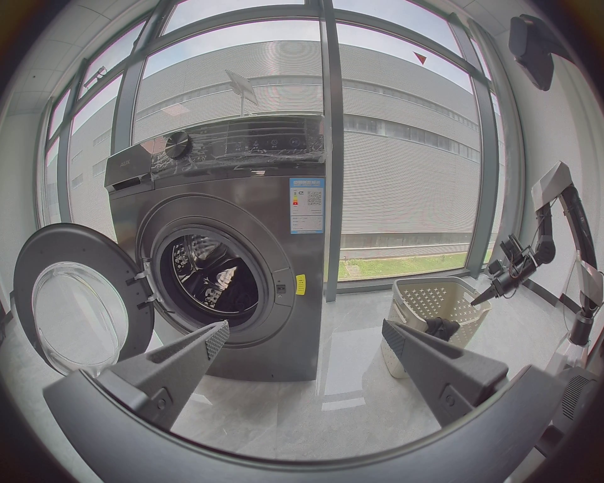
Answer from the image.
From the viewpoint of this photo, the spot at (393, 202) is 96.0 centimeters away.
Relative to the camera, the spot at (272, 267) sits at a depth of 36.3 centimeters.
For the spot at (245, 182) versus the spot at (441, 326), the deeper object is the spot at (441, 326).
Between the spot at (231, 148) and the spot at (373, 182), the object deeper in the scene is the spot at (373, 182).
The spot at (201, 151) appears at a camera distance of 26.4 centimeters.
